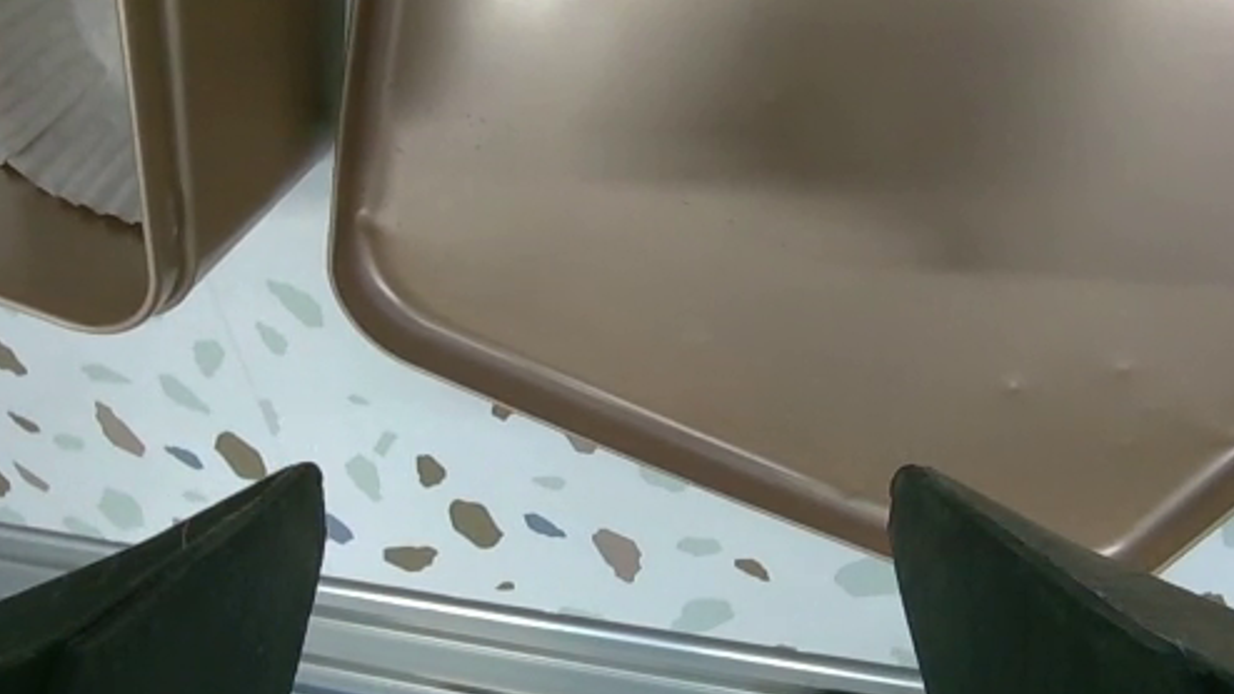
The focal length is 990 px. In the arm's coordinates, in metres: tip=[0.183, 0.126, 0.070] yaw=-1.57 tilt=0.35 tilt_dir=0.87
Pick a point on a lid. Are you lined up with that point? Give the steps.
Lid: at (830, 126)
Where the gripper would land: (693, 272)
Gap right in the image ≈ 0.023 m
Gap up in the image ≈ 0.034 m
Image right, in the arm's axes = (cos(yaw), sin(yaw)) = (cos(-1.57), sin(-1.57)) = (0.001, -1.000)
Image up, in the arm's axes = (-sin(yaw), cos(yaw)) = (1.000, 0.001)
Move = gap right * image right + gap up * image up = 0.023 * (0.001, -1.000) + 0.034 * (1.000, 0.001) = (0.034, -0.023) m
Goal = tip + move = (0.183, 0.126) + (0.034, -0.023) = (0.217, 0.103) m
Length of the move = sqrt(0.034^2 + (-0.023)^2) = 0.041 m
Lined up (within 0.02 m)? 0.041 >= 0.02, so no
